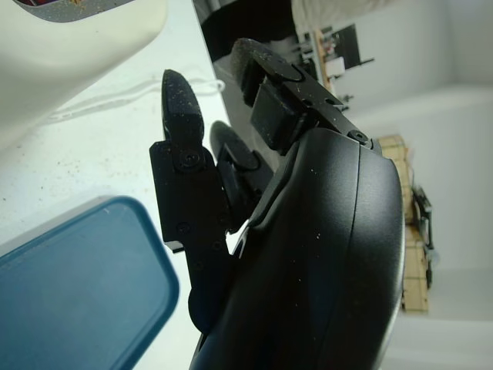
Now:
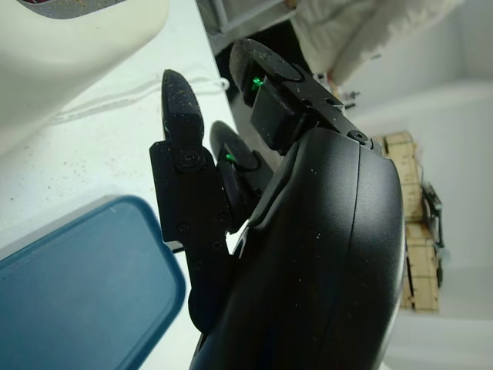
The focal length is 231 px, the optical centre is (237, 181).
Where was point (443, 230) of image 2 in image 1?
[432, 232]
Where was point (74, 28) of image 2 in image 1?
[73, 32]
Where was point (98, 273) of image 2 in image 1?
[91, 274]
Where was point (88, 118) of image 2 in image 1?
[82, 118]
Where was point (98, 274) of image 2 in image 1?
[91, 275]
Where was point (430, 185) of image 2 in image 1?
[421, 188]
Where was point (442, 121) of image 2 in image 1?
[433, 125]
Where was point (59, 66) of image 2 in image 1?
[58, 69]
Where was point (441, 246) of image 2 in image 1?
[431, 248]
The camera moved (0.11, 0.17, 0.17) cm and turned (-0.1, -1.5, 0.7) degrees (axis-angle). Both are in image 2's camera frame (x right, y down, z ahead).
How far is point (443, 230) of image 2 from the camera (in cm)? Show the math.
Same point in image 1: (432, 232)
Lens distortion: small
With the camera's turn undone = (432, 232) rotated by (0.1, 1.5, -0.7) degrees = (443, 230)
Shift in x = 443 - 443 = 0 px, too small to triangulate
Estimated depth: about 221.0 cm
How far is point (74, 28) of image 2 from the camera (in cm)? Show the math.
Same point in image 1: (73, 32)
Lens distortion: small
With the camera's turn undone = (73, 32) rotated by (0.1, 1.5, -0.7) degrees = (80, 36)
Shift in y = 36 - 28 = 8 px, too small to triangulate
Estimated depth: about 8.5 cm
